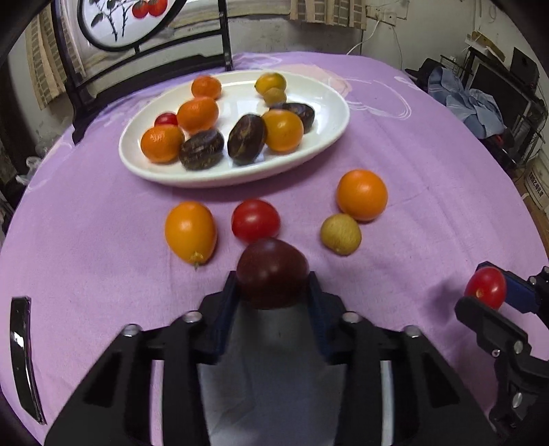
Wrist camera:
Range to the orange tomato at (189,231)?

11.8cm

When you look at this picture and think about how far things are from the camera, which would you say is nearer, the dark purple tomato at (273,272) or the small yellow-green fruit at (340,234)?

the dark purple tomato

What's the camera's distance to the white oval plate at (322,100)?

22.3cm

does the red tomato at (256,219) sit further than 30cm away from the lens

no

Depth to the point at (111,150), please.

21.6cm

